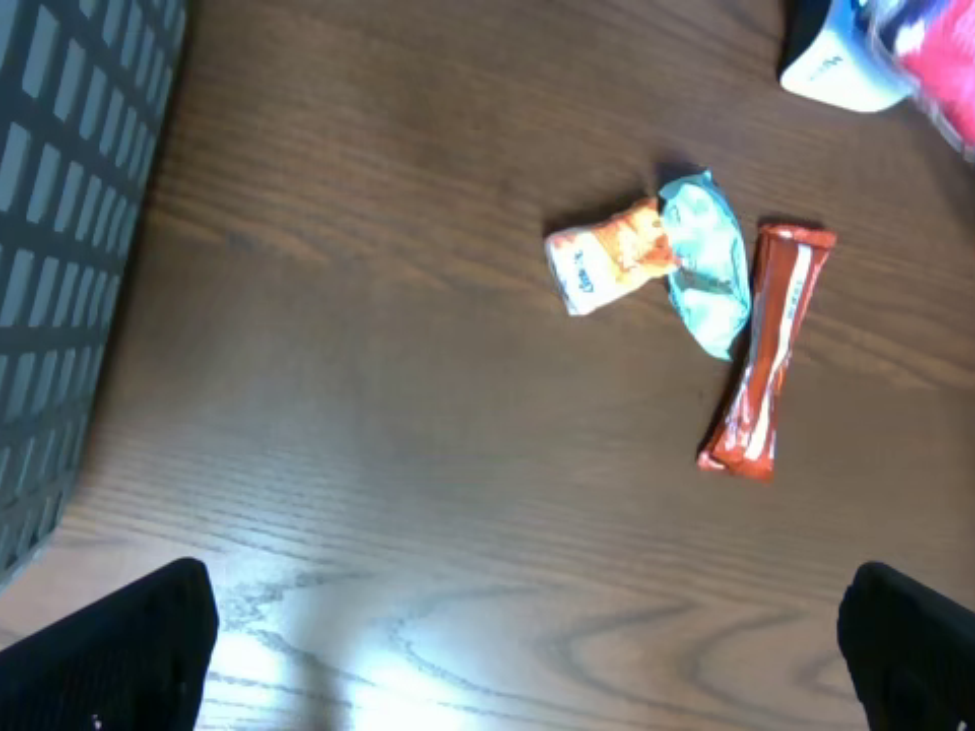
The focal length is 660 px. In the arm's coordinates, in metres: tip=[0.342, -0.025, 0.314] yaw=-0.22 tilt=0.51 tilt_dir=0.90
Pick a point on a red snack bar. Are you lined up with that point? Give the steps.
Red snack bar: pixel (795, 246)
Where the gripper would land: (393, 420)
Offset right in the picture ≈ 0.264 m
Offset up in the picture ≈ 0.118 m
Picture right, in the arm's axes = (cos(yaw), sin(yaw)) = (cos(-0.22), sin(-0.22)) = (0.976, -0.218)
Picture up, in the arm's axes = (-sin(yaw), cos(yaw)) = (0.218, 0.976)
Move = offset right × picture right + offset up × picture up = 0.264 × (0.976, -0.218) + 0.118 × (0.218, 0.976) = (0.283, 0.058) m
New position = tip + move = (0.342, -0.025) + (0.283, 0.058) = (0.625, 0.033) m
Distance to move = √(0.283² + 0.058²) = 0.289 m
Lined up (within 0.02 m)? 0.289 ≥ 0.02, so no
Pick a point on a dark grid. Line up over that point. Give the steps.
Dark grid: pixel (1, 264)
Where the gripper would land: (393, 420)
Offset right in the picture ≈ -0.133 m
Offset up in the picture ≈ 0.064 m
Picture right, in the arm's axes = (cos(yaw), sin(yaw)) = (cos(-0.22), sin(-0.22)) = (0.976, -0.218)
Picture up, in the arm's axes = (-sin(yaw), cos(yaw)) = (0.218, 0.976)
Move = offset right × picture right + offset up × picture up = -0.133 × (0.976, -0.218) + 0.064 × (0.218, 0.976) = (-0.116, 0.091) m
New position = tip + move = (0.342, -0.025) + (-0.116, 0.091) = (0.226, 0.066) m
Distance to move = √((-0.116)² + 0.091²) = 0.147 m
Lined up before the move (within 0.02 m)? 0.147 ≥ 0.02, so no
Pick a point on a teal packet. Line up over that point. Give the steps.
Teal packet: pixel (709, 281)
Where the gripper would land: (393, 420)
Offset right in the picture ≈ 0.189 m
Offset up in the picture ≈ 0.089 m
Picture right, in the arm's axes = (cos(yaw), sin(yaw)) = (cos(-0.22), sin(-0.22)) = (0.976, -0.218)
Picture up, in the arm's axes = (-sin(yaw), cos(yaw)) = (0.218, 0.976)
Move = offset right × picture right + offset up × picture up = 0.189 × (0.976, -0.218) + 0.089 × (0.218, 0.976) = (0.204, 0.046) m
New position = tip + move = (0.342, -0.025) + (0.204, 0.046) = (0.546, 0.021) m
Distance to move = √(0.204² + 0.046²) = 0.209 m
Lined up before the move (within 0.02 m)? 0.209 ≥ 0.02, so no
